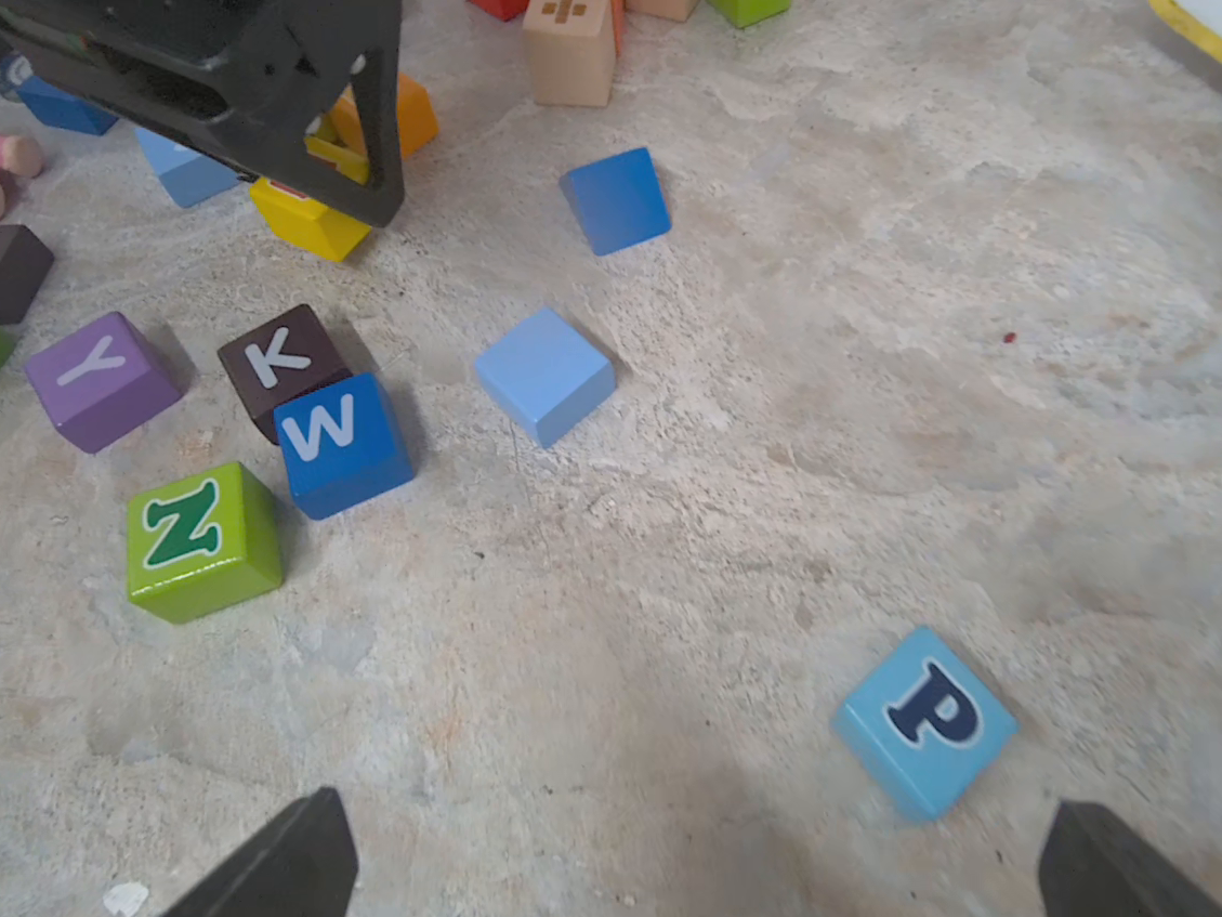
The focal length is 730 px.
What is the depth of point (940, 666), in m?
0.171
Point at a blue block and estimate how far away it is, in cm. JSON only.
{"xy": [922, 723], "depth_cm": 16.5}
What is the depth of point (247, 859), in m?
0.079
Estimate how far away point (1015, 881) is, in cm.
16.6
